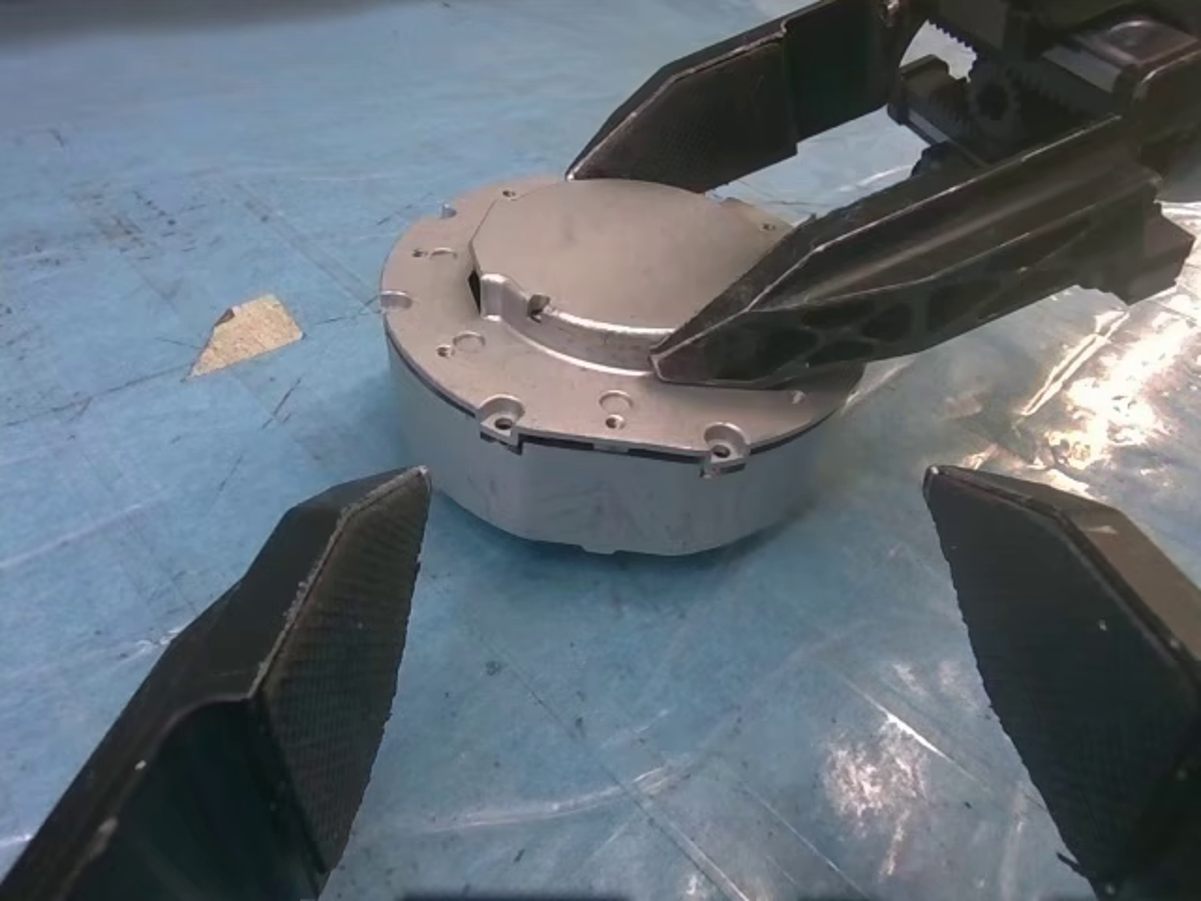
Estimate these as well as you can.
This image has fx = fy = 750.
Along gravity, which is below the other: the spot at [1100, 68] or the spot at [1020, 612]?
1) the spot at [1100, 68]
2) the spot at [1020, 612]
2
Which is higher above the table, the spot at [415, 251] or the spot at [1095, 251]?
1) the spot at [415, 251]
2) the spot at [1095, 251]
2
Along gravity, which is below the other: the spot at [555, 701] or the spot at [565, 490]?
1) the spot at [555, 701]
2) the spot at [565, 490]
1
